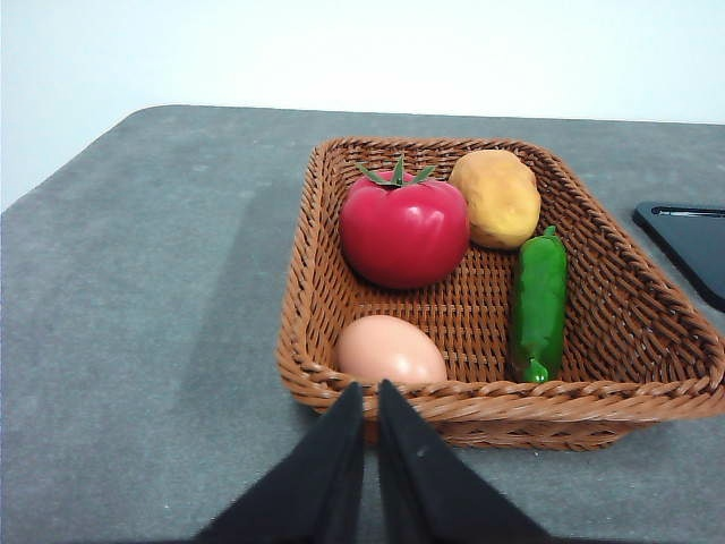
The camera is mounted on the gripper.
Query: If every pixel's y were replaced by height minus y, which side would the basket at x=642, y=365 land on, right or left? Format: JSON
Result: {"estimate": "right"}
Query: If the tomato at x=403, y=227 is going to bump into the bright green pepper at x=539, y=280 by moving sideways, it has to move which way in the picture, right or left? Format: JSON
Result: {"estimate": "right"}
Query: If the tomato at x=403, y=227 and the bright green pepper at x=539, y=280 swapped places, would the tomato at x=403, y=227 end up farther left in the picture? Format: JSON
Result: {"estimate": "no"}
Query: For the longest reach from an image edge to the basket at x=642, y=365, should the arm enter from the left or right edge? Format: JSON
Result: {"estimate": "left"}
